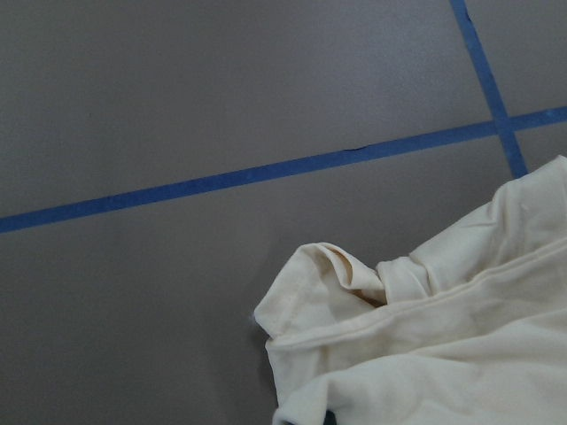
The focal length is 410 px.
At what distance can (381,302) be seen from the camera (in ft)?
0.774

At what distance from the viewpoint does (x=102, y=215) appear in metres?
0.263

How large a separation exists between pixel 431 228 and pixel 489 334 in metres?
0.066

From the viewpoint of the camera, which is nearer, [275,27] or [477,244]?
[477,244]

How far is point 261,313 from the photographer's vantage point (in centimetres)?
23.6

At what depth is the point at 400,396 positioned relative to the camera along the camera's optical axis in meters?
0.216

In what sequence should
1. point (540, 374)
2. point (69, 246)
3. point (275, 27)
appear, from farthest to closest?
point (275, 27) > point (69, 246) > point (540, 374)

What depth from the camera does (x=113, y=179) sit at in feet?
0.881

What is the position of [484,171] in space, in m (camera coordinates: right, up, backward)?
(0.124, 0.027, -0.256)

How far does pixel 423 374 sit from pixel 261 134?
172 mm

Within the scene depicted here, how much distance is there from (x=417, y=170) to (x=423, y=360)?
0.113 m

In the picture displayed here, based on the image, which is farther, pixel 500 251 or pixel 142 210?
pixel 142 210

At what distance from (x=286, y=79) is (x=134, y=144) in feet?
0.363

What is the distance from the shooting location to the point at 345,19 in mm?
285

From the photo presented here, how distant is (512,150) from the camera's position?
0.258 m

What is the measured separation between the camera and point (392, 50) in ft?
0.912

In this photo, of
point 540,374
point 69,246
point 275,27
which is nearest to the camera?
point 540,374

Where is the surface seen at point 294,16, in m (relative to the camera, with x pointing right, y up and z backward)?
(0.007, 0.139, -0.288)

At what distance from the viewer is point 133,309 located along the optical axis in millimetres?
249

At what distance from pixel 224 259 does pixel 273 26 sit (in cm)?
16.5

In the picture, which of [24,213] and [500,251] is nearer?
[500,251]

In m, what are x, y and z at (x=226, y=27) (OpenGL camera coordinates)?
(-0.040, 0.131, -0.289)

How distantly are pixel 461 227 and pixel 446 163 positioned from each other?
42mm
